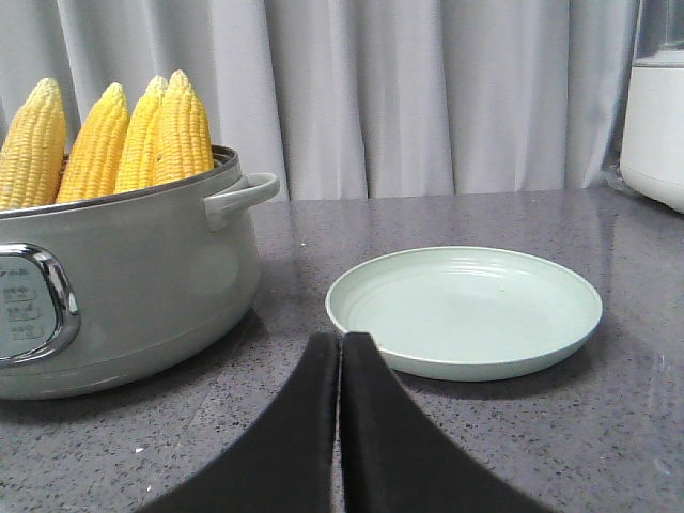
how far r the fingers from the corn at (x=89, y=176) Approximately 39.6 centimetres.
After a 48 centimetres push forward along its pointing axis, is the end effector still shy of the light green plate at (x=450, y=312)? Yes or no? No.
Is the gripper more to the left than the light green plate at (x=450, y=312) is? Yes or no? Yes.
